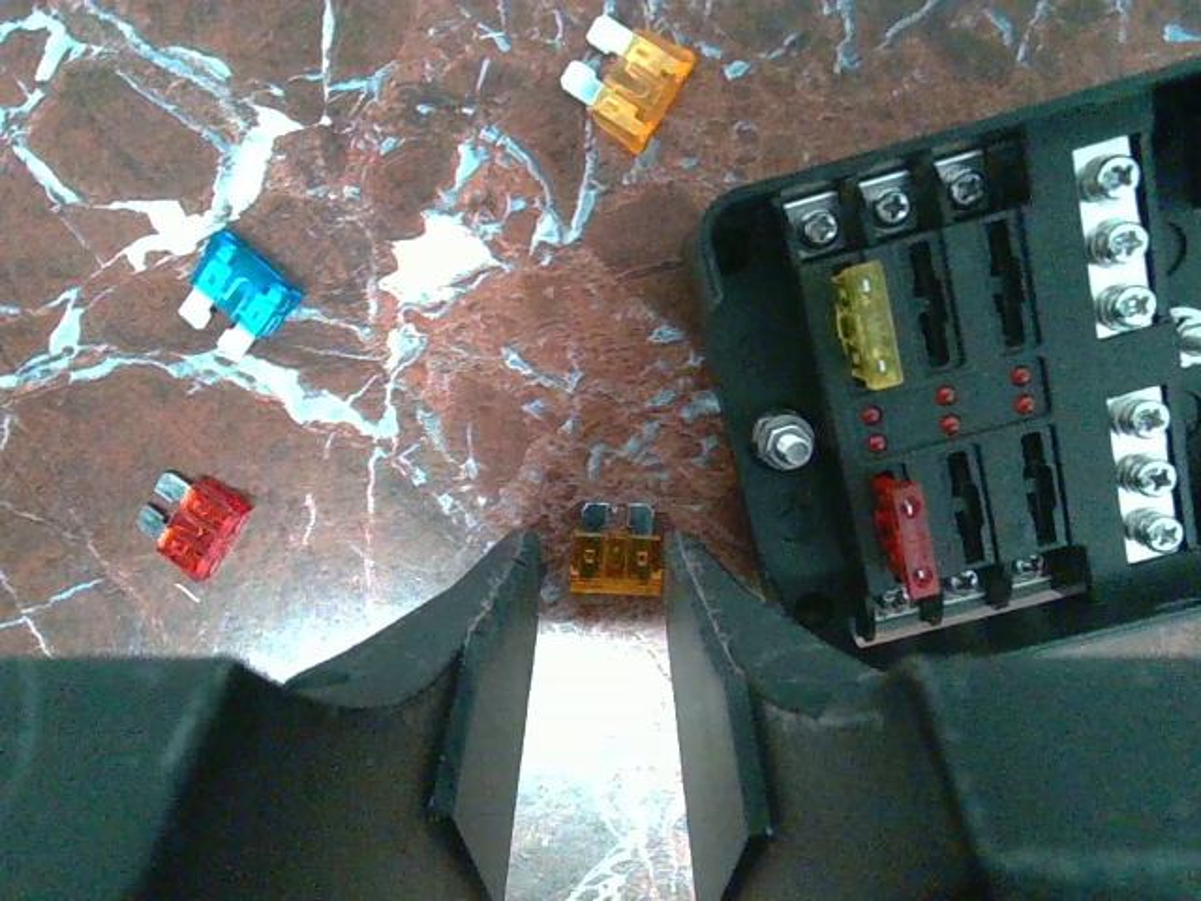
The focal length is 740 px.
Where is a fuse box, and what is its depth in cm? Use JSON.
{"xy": [961, 308], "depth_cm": 11.5}
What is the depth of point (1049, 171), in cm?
11.1
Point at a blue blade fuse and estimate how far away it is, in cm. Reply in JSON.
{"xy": [235, 282], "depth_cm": 13.9}
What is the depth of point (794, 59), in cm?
13.2
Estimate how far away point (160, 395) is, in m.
0.15
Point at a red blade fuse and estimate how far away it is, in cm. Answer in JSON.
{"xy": [194, 535], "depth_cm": 14.9}
